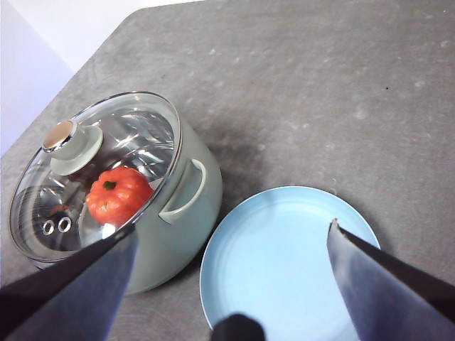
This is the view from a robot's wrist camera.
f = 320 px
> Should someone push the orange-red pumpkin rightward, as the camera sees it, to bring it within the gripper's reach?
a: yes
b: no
a: yes
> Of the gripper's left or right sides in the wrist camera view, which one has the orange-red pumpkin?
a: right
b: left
b: left
